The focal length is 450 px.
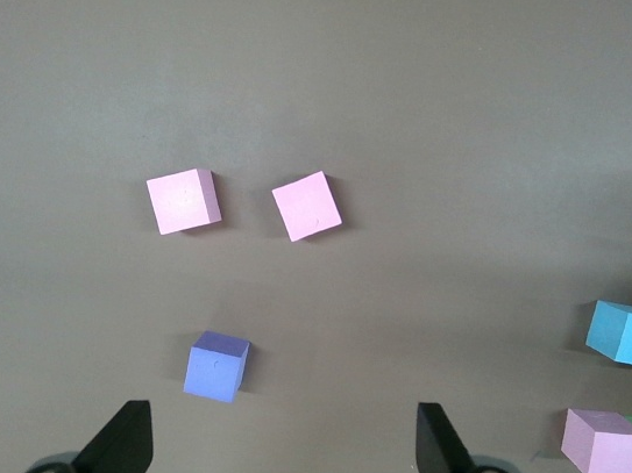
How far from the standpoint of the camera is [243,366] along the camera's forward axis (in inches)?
22.54

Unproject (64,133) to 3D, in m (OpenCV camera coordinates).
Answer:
(-0.314, -0.129, 0.564)

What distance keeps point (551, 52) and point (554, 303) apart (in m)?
0.302

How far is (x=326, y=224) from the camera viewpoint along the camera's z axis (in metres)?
0.505

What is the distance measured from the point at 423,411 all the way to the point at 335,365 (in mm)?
454

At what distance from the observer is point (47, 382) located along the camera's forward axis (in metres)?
0.595

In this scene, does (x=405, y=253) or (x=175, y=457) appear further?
(x=175, y=457)

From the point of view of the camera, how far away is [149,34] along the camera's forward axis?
55.0cm

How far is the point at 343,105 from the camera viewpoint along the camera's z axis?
1.805 ft

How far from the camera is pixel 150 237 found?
573mm

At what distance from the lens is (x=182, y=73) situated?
55.3 centimetres

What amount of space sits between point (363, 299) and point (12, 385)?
491 millimetres

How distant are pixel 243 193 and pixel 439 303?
28.2 cm

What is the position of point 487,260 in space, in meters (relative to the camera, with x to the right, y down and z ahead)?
(0.212, 0.031, 0.560)

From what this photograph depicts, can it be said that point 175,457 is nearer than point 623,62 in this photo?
No

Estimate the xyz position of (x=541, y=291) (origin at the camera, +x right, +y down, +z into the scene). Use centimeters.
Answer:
(28.3, 6.9, 56.1)

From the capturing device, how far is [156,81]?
0.555m

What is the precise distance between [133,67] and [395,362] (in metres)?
0.491

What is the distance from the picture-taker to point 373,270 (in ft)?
1.858

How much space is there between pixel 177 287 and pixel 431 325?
329 millimetres

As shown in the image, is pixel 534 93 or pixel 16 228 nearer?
pixel 534 93
